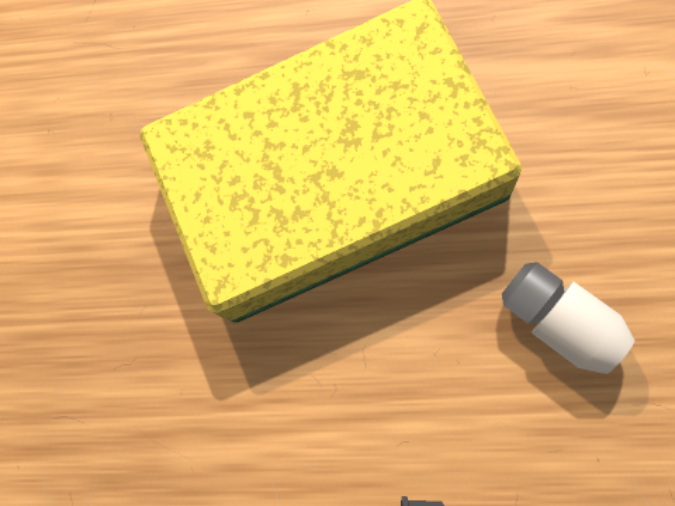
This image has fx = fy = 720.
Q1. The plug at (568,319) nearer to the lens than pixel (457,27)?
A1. Yes.

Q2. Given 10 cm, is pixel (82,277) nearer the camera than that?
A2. No.

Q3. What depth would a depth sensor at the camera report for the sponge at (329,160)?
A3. Approximately 21.9 cm.

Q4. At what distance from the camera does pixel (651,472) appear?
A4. Approximately 21.7 cm.

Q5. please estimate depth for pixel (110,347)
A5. Approximately 24.3 cm.

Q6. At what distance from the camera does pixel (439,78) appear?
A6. Approximately 22.1 cm.

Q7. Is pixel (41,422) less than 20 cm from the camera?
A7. No.

